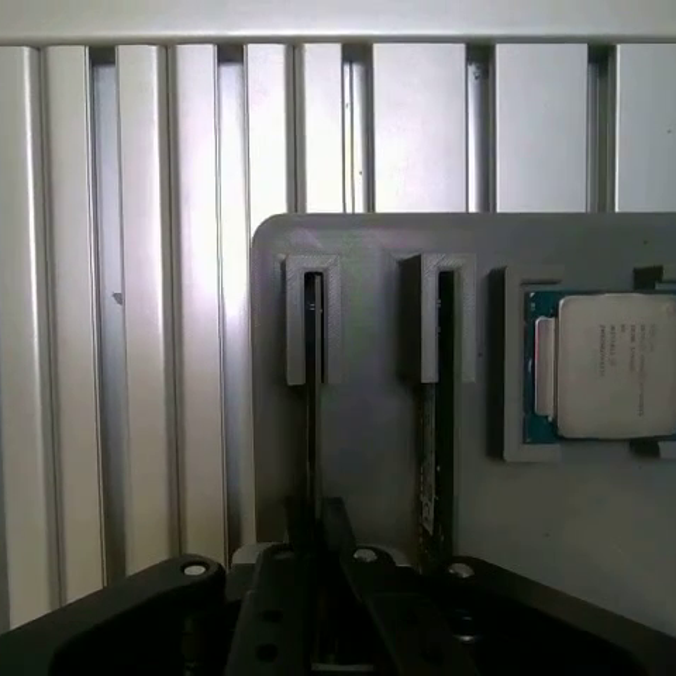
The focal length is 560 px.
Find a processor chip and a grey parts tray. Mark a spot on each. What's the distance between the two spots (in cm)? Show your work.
Processor chip: pixel (611, 359), depth ≈ 16.0 cm
Grey parts tray: pixel (614, 521), depth ≈ 17.6 cm
Difference in the image plane ≈ 5.4 cm
Depth difference = 17.6 - 16.0 = 1.6 cm
Distance = √(difference in the image plane² + depth difference²) = √(5.4² + 1.6²) = 5.6 cm
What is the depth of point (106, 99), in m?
0.176
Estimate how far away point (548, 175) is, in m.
0.177
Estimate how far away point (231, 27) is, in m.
0.172
